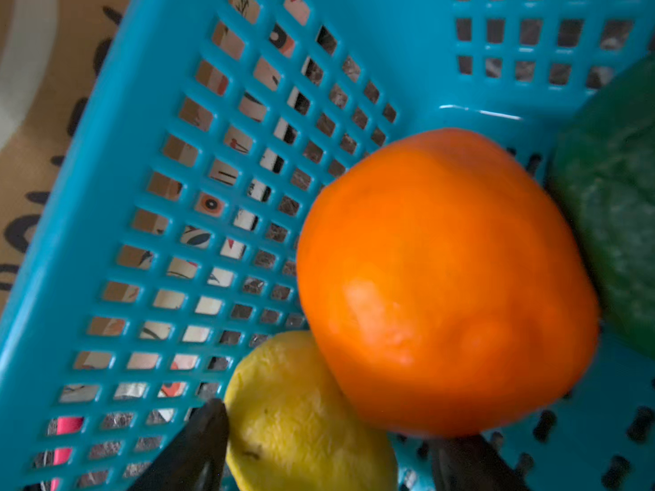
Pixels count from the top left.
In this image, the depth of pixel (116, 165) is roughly 8 cm.
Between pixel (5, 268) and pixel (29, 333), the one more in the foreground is pixel (29, 333).
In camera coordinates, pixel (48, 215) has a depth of 8 cm.
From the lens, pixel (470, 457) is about 7 cm away.
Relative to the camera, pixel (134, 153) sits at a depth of 8 cm.
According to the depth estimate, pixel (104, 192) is 8 cm from the camera.
